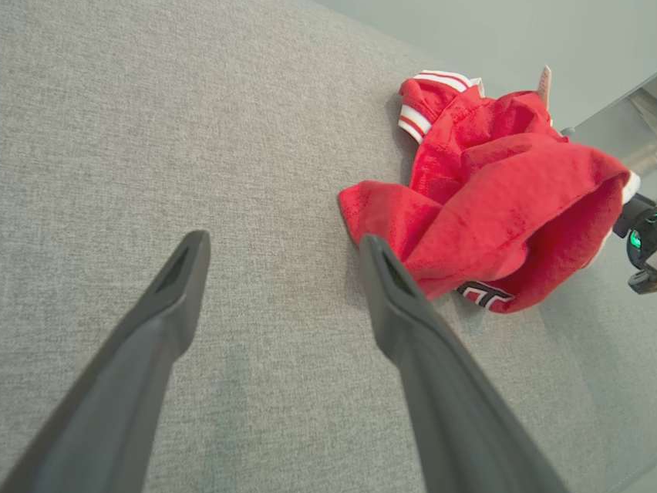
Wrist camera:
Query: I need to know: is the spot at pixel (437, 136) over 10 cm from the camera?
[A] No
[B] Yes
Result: B
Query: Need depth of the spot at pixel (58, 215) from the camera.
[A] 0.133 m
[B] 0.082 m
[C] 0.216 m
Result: A
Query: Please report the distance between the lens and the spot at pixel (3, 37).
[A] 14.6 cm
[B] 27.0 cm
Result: A
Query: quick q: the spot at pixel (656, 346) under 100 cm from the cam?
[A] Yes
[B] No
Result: A
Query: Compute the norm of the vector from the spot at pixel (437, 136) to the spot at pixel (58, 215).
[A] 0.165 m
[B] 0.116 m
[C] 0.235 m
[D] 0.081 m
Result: C
